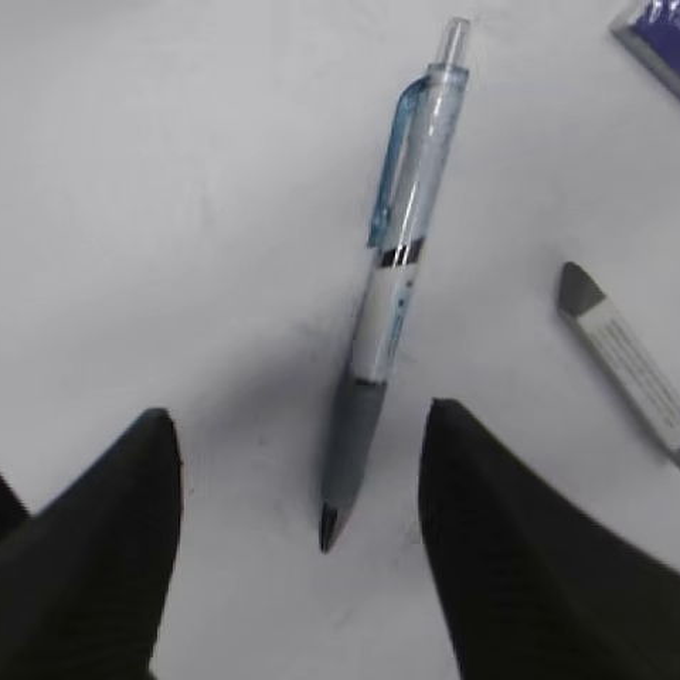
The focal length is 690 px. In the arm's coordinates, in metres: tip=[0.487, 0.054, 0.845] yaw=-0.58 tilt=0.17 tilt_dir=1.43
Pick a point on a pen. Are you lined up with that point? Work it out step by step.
Pen: pixel (394, 276)
Spot straight below the gripper: (317, 342)
Offset right in the picture ≈ 0.019 m
Offset up in the picture ≈ 0.020 m
Picture right, in the arm's axes = (cos(yaw), sin(yaw)) = (cos(-0.58), sin(-0.58)) = (0.836, -0.548)
Picture up, in the arm's axes = (-sin(yaw), cos(yaw)) = (0.548, 0.836)
Move = offset right * picture right + offset up * picture up = 0.019 * (0.836, -0.548) + 0.020 * (0.548, 0.836) = (0.027, 0.006) m
New position = tip + move = (0.487, 0.054) + (0.027, 0.006) = (0.514, 0.060) m
Distance to move = sqrt(0.027^2 + 0.006^2) = 0.028 m
Lined up (within 0.02 m)? 0.028 >= 0.02, so no
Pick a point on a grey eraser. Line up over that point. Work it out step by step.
Grey eraser: pixel (632, 371)
Spot straight below the gripper: (317, 342)
Offset right in the picture ≈ 0.082 m
Offset up in the picture ≈ -0.006 m
Picture right, in the arm's axes = (cos(yaw), sin(yaw)) = (cos(-0.58), sin(-0.58)) = (0.836, -0.548)
Picture up, in the arm's axes = (-sin(yaw), cos(yaw)) = (0.548, 0.836)
Move = offset right * picture right + offset up * picture up = 0.082 * (0.836, -0.548) + (-0.006) * (0.548, 0.836) = (0.065, -0.050) m
New position = tip + move = (0.487, 0.054) + (0.065, -0.050) = (0.552, 0.004) m
Distance to move = sqrt(0.065^2 + (-0.050)^2) = 0.082 m
Lined up before the move (within 0.02 m)? 0.082 >= 0.02, so no
